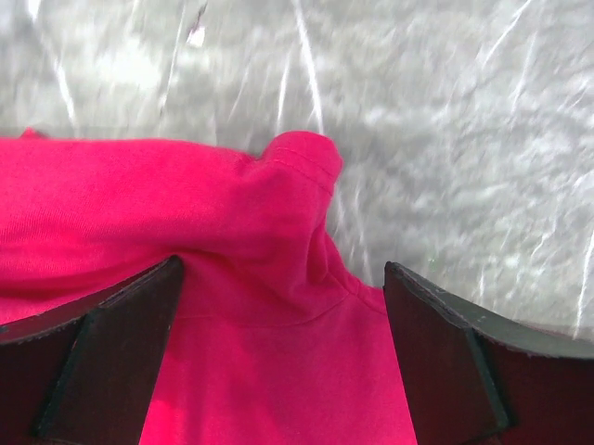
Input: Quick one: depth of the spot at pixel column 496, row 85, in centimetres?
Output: About 18.8 centimetres.
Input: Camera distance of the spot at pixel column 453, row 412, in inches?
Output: About 3.3 inches.
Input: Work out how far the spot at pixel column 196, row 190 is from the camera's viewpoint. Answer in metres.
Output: About 0.139 metres.
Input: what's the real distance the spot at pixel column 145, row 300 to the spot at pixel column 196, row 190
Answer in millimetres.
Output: About 46 millimetres.
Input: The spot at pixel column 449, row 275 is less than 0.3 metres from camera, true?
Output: Yes.
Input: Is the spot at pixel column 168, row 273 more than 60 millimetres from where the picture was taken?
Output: Yes.
